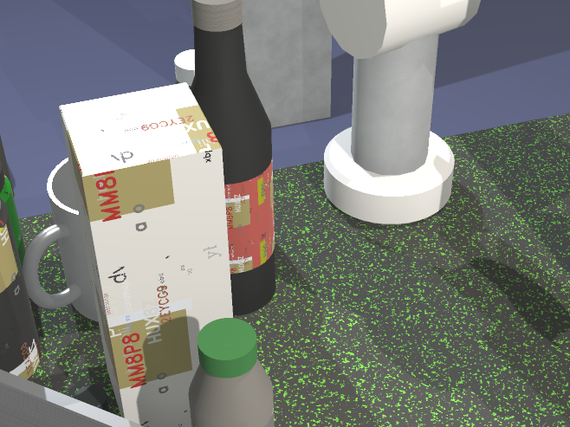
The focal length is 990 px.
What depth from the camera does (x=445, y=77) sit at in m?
2.358

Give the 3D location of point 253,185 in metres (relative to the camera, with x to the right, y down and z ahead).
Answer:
(-0.020, -0.018, 0.633)

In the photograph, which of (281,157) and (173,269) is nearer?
(173,269)

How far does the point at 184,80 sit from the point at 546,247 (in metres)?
0.299

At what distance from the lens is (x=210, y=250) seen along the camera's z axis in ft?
1.758

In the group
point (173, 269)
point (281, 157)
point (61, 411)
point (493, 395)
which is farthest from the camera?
point (281, 157)

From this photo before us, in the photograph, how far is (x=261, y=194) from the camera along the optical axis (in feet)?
2.108

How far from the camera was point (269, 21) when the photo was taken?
2.029 m

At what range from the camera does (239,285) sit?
679 millimetres

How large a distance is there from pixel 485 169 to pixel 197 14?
0.347 meters

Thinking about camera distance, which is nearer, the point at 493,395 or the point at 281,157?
the point at 493,395

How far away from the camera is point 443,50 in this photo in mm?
2461

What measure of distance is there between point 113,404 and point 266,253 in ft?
0.467

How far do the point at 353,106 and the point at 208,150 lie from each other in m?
0.282

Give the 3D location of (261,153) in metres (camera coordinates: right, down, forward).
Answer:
(-0.015, -0.038, 0.624)

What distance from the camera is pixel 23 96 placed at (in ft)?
7.588

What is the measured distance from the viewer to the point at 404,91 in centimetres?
71.9

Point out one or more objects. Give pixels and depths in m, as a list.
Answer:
- bottle (232, 407): 0.503 m
- box (151, 242): 0.518 m
